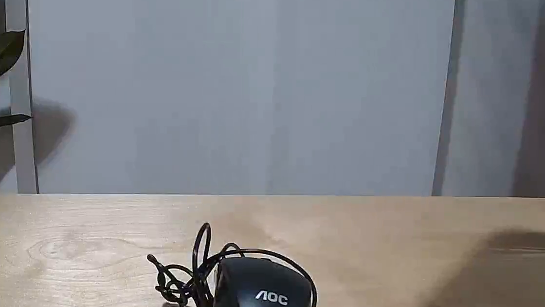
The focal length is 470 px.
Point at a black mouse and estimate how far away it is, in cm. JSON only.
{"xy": [263, 301], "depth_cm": 24.2}
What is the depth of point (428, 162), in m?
1.50
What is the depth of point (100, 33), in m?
1.43
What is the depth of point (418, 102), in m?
1.44
